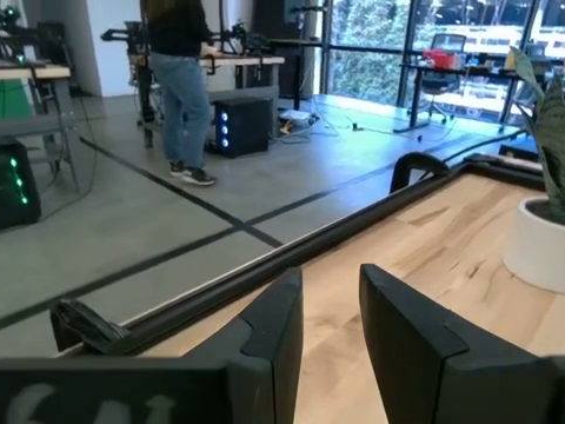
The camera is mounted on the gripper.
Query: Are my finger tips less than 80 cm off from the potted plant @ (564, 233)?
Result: Yes.
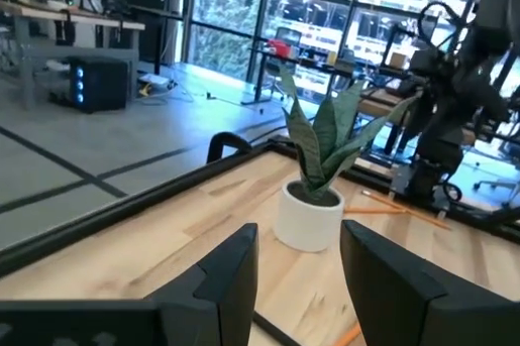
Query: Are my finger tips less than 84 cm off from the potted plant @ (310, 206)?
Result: Yes.
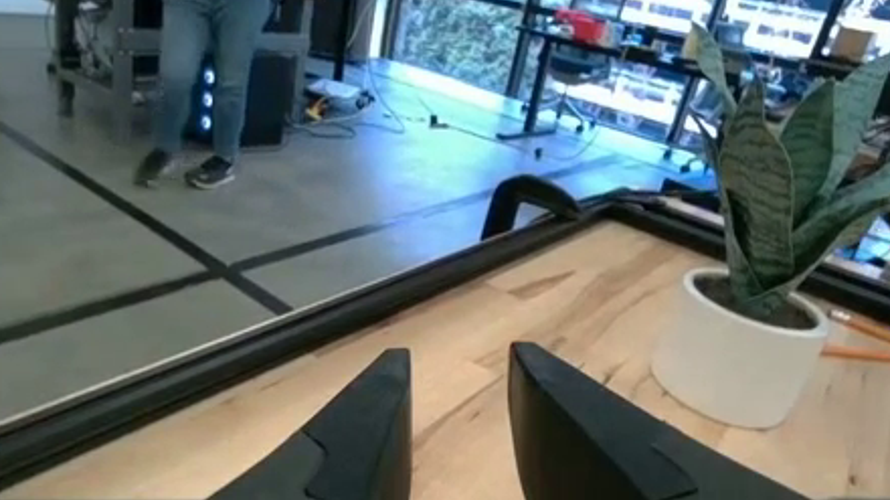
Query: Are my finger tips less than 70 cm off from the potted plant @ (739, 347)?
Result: Yes.
